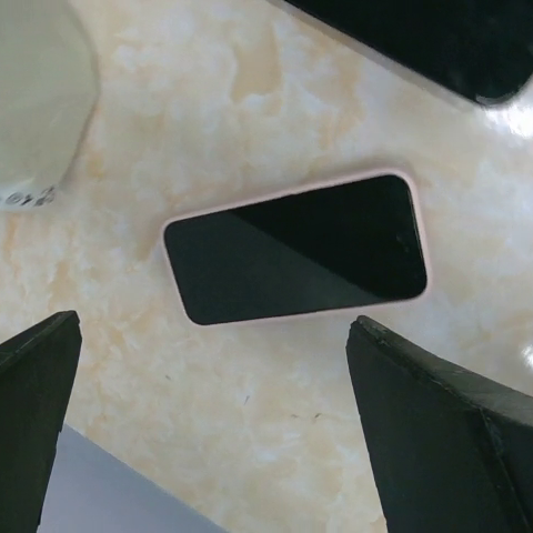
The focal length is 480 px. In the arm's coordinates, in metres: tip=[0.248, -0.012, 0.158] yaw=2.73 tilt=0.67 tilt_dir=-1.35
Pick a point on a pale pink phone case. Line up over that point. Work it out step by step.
Pale pink phone case: at (365, 174)
Going straight down, the gripper lands at: (312, 226)
Gap right in the picture ≈ 0.024 m
Gap up in the picture ≈ 0.029 m
Picture right, in the arm's axes = (cos(yaw), sin(yaw)) = (cos(2.73), sin(2.73)) = (-0.916, 0.400)
Picture up, in the arm's axes = (-sin(yaw), cos(yaw)) = (-0.400, -0.916)
Move = gap right × picture right + gap up × picture up = 0.024 × (-0.916, 0.400) + 0.029 × (-0.400, -0.916) = (-0.034, -0.017) m
New position = tip + move = (0.248, -0.012) + (-0.034, -0.017) = (0.214, -0.029) m
Distance to move = √((-0.034)² + (-0.017)²) = 0.038 m
Lined up to begin with (within 0.02 m)? 0.038 ≥ 0.02, so no
